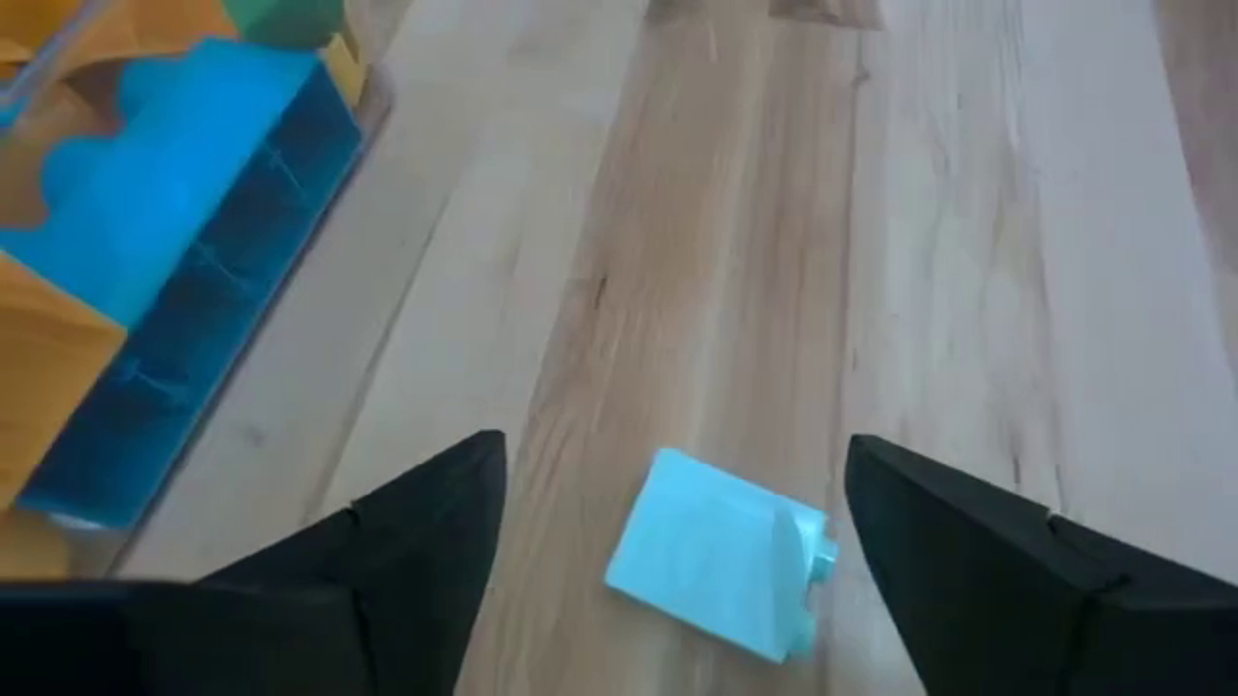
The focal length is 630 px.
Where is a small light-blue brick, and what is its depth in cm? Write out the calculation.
Location: (720, 557)
Edges: (628, 515), (810, 592)
Apparent span = √((810 - 628)² + (592 - 515)²) = 198 px
Real span ≈ 4.1 cm
Distance from the camera = focal length × real span / apparent span = 630 × 4.1 / 198 = 13.0 cm
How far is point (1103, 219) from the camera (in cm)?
18.4
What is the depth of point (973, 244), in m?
0.181
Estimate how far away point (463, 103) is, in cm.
21.4
